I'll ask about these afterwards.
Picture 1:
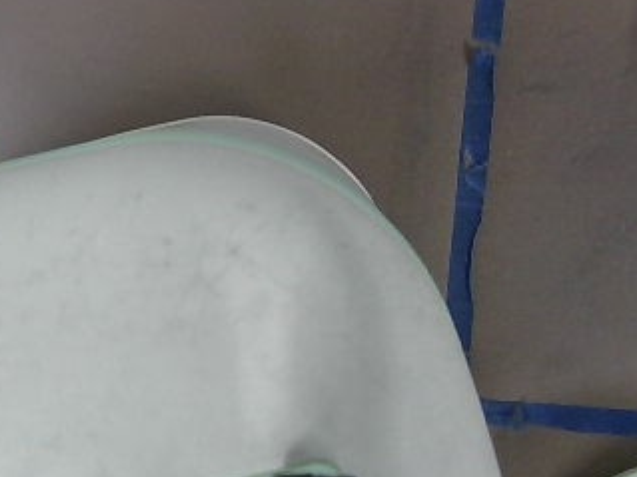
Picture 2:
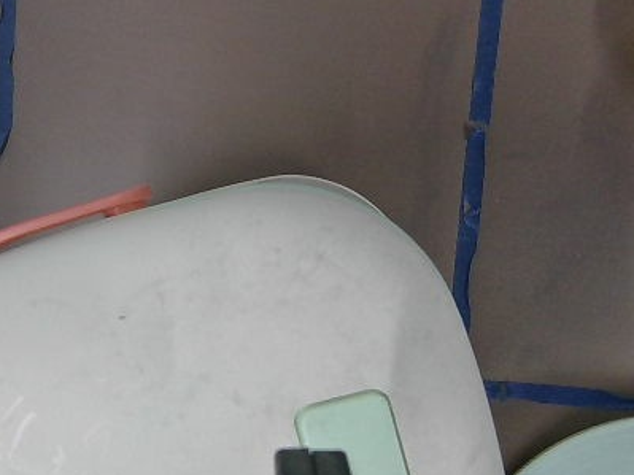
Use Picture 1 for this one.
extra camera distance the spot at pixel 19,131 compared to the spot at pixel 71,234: 17.7 centimeters
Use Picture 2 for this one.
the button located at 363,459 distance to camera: 19.8 centimeters
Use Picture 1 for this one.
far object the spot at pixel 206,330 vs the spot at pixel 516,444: the spot at pixel 516,444
